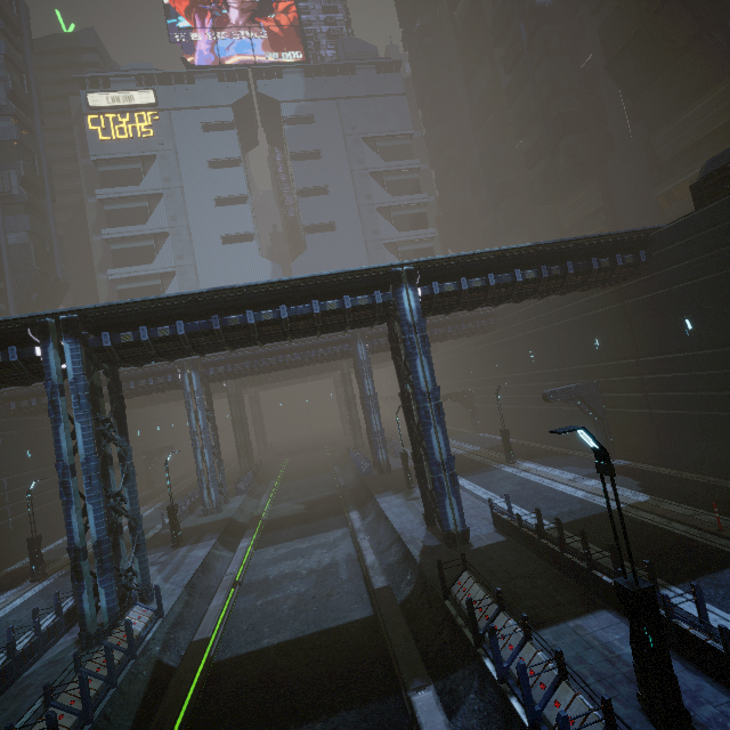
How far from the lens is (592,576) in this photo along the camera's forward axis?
10.6 meters

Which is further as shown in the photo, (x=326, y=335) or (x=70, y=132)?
(x=70, y=132)

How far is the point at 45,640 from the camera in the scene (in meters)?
13.4

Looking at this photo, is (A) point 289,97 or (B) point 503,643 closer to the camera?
(B) point 503,643

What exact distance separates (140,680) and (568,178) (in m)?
47.6

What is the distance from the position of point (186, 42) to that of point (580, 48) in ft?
184

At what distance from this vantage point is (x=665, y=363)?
60.0ft

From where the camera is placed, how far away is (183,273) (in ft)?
175

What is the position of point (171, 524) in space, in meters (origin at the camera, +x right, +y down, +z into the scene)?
(-11.69, 9.62, 22.08)

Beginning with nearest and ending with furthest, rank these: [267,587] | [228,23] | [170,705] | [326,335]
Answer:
[170,705], [267,587], [326,335], [228,23]

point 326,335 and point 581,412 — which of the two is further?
point 326,335

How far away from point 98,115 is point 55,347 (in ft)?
198

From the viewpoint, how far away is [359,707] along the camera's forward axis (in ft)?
31.9

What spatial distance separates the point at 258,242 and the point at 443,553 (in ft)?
191

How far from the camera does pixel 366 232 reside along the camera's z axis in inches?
2287

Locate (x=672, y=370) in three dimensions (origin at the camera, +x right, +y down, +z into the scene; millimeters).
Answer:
(15159, 253, 18000)

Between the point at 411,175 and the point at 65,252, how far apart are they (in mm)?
53606

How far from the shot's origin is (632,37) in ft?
92.4

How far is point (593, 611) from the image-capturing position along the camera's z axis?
10.0 meters

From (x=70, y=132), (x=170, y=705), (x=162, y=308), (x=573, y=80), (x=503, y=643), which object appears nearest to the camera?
(x=503, y=643)

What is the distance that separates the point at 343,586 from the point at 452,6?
77626 mm

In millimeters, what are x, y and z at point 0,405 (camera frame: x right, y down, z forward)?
(-26349, 2928, 26391)

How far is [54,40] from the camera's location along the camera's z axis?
222ft
